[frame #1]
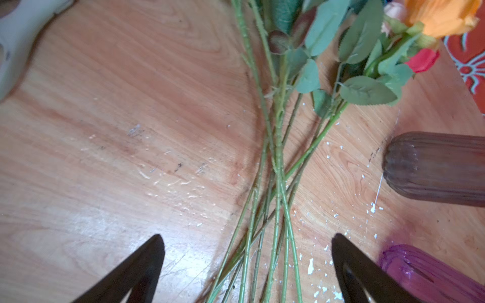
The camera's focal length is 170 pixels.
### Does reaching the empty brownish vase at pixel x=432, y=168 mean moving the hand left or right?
right

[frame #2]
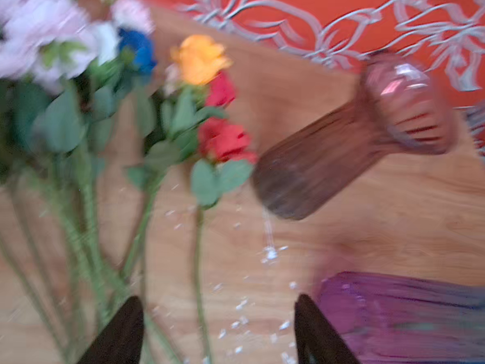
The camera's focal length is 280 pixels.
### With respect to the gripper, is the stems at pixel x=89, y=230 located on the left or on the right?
left

